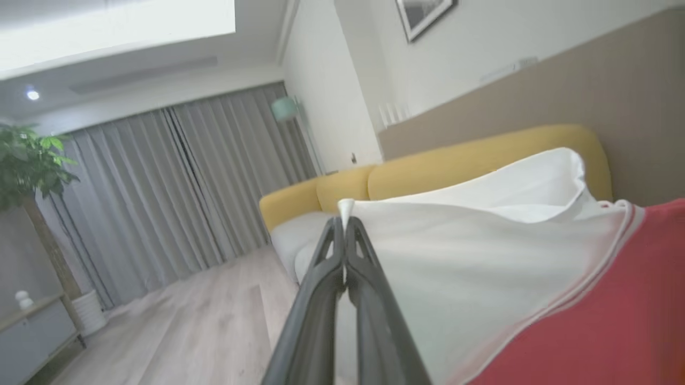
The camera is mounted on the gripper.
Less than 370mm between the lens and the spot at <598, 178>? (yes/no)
no
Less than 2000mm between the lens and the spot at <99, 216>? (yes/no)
no
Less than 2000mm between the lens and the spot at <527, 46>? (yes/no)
yes
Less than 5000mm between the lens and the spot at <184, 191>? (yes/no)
yes
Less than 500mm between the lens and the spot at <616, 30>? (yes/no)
no
